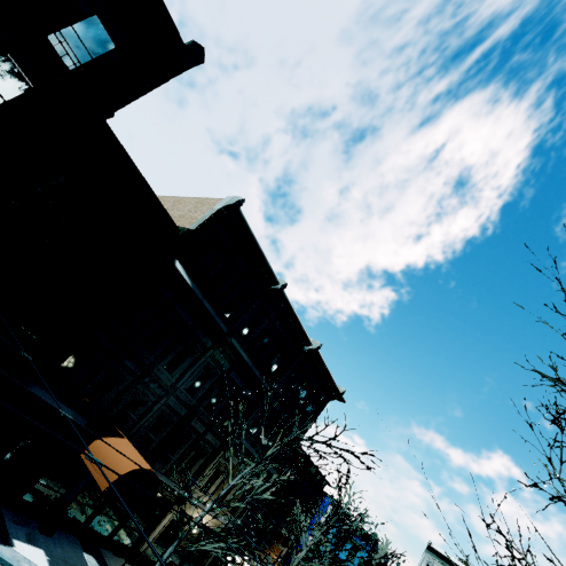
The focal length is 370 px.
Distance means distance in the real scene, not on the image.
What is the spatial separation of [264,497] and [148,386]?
275 inches

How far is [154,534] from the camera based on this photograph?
1698cm

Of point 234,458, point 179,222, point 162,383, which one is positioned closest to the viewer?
point 162,383

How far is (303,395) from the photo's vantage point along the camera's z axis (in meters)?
23.1

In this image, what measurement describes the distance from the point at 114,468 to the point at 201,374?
6448 millimetres

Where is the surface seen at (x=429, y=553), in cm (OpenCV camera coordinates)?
(1697, 3161, 3983)

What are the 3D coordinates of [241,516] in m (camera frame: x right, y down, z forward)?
(-2.47, 13.93, 20.85)

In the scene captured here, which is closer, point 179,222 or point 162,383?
point 162,383

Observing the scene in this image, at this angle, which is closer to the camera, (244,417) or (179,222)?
(179,222)

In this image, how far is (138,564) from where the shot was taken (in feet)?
55.0

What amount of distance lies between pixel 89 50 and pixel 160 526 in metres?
19.8

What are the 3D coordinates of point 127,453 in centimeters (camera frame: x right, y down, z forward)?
(-543, 603, 1259)

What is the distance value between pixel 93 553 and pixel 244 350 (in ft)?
35.1

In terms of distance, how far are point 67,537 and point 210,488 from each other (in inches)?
269

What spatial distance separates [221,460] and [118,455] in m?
8.24

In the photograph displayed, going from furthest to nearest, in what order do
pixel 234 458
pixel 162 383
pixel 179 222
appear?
1. pixel 234 458
2. pixel 179 222
3. pixel 162 383

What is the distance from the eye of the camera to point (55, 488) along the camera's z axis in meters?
13.9

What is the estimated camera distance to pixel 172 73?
1374cm

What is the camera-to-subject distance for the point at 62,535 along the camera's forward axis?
14125 millimetres

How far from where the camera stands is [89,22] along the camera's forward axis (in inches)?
483

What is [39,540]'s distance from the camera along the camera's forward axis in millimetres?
12668

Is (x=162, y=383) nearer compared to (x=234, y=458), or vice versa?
(x=162, y=383)

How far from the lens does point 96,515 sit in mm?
15268
